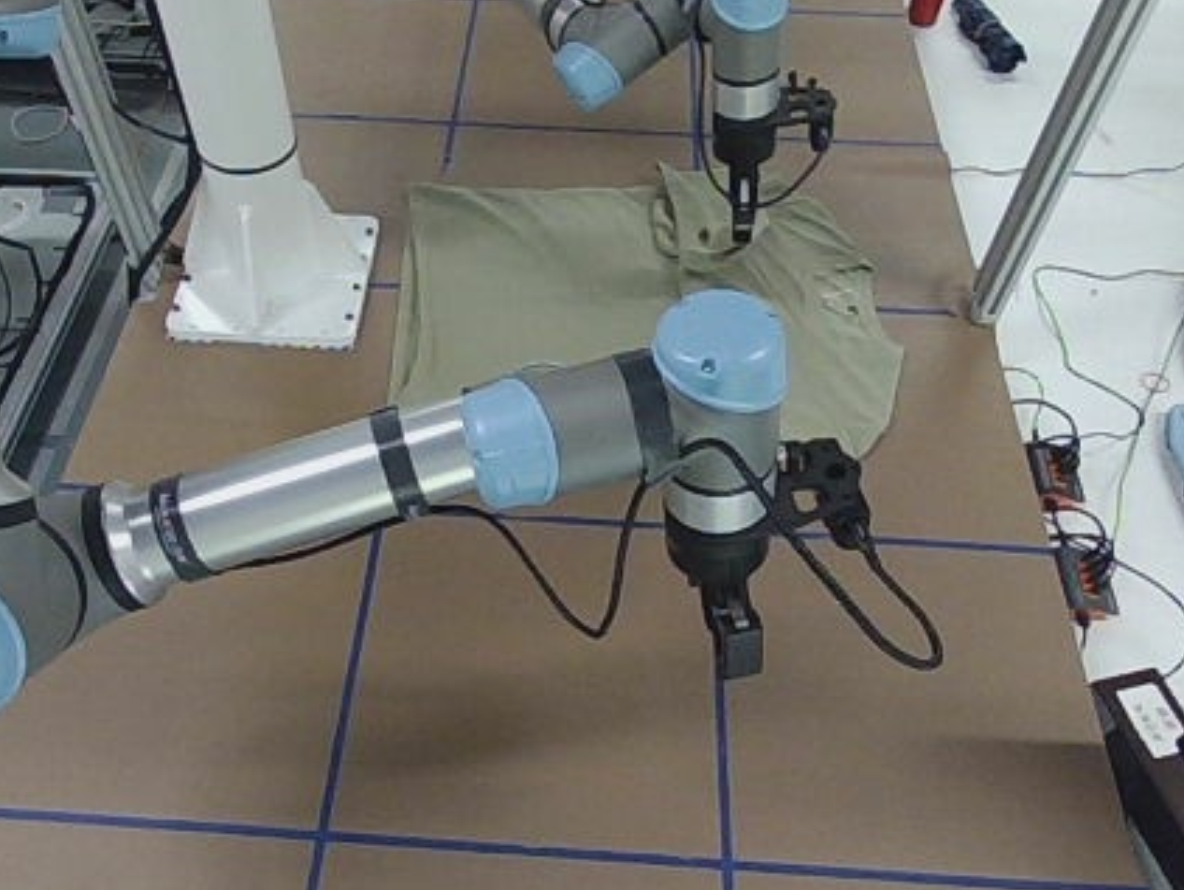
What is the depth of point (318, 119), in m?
1.728
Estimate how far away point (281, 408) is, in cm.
135.1
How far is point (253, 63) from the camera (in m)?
1.172
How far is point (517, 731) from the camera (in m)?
1.087
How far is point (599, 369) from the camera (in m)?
0.612
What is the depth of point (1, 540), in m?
0.595
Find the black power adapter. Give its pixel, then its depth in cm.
(1143, 717), 113.7 cm
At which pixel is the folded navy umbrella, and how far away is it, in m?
(986, 29), 2.033 m
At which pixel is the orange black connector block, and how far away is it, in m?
(1053, 461), 1.381 m
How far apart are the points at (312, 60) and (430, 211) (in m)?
0.485
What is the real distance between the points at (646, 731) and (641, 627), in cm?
12.6
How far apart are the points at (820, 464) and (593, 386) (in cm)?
20.6
